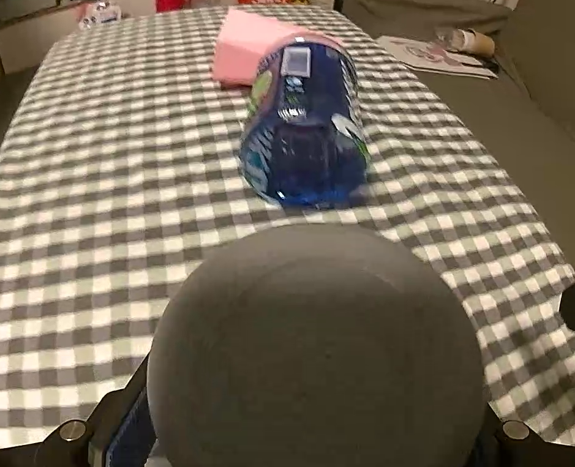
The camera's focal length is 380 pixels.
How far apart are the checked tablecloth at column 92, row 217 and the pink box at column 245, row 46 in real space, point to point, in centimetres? approx. 16.2cm
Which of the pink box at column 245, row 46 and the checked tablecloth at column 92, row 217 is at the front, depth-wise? the checked tablecloth
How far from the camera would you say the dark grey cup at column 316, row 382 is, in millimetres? approx. 71mm
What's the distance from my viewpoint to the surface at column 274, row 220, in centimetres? approx. 21.3cm
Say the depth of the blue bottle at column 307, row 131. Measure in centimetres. approx. 17.6cm
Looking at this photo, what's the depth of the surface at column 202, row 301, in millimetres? approx. 78mm
